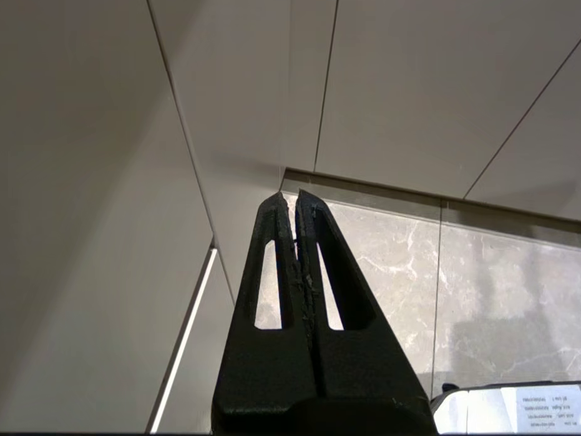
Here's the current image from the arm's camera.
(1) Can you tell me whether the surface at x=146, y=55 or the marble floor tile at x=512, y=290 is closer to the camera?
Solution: the surface at x=146, y=55
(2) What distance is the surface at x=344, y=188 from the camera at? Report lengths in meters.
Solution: around 1.028 meters
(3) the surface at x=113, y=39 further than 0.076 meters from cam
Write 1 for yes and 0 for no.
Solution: 1
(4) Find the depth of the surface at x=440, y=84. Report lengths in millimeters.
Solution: around 664 millimeters
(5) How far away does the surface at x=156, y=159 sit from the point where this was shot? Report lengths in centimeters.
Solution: around 26.0 centimeters
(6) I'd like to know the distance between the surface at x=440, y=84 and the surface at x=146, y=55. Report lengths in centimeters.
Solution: around 55.8 centimeters
